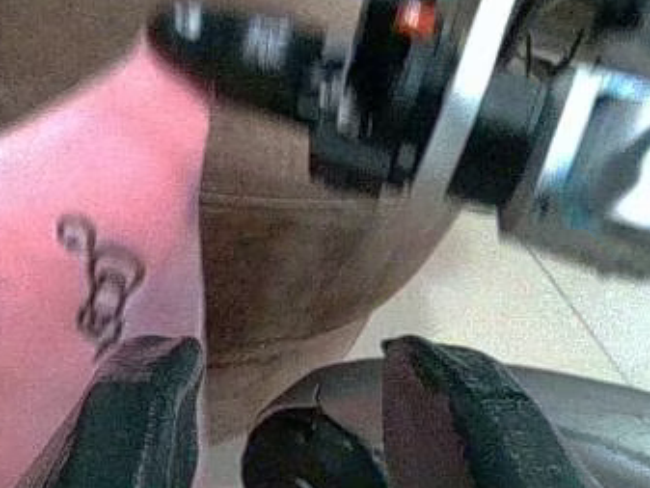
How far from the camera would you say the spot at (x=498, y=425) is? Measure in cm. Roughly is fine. 8 centimeters
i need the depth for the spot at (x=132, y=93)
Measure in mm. 273 millimeters
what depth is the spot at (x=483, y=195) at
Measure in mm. 273 millimeters
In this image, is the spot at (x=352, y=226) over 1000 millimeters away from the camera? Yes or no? no
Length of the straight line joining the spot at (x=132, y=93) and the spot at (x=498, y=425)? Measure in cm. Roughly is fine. 23 centimeters
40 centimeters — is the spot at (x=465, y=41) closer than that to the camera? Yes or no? yes
